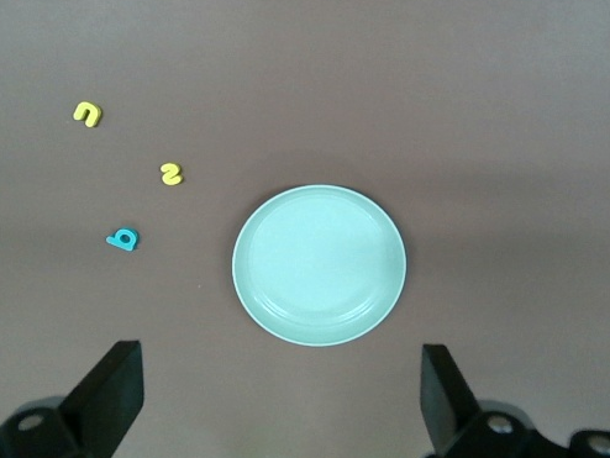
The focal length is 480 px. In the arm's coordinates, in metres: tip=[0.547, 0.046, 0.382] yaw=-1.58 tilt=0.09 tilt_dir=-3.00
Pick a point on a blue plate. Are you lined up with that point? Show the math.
Blue plate: pixel (319, 256)
Where the gripper would land: (300, 163)
Gap right in the image: about 0.020 m
Gap up in the image: about -0.112 m
Image right, in the arm's axes = (cos(yaw), sin(yaw)) = (cos(-1.58), sin(-1.58)) = (-0.009, -1.000)
Image up, in the arm's axes = (-sin(yaw), cos(yaw)) = (1.000, -0.009)
Move = gap right * image right + gap up * image up = 0.020 * (-0.009, -1.000) + (-0.112) * (1.000, -0.009) = (-0.112, -0.019) m
Goal = tip + move = (0.547, 0.046) + (-0.112, -0.019) = (0.435, 0.027) m
Length of the move = sqrt((-0.112)^2 + (-0.019)^2) = 0.114 m
Lined up (within 0.02 m)? 0.114 >= 0.02, so no
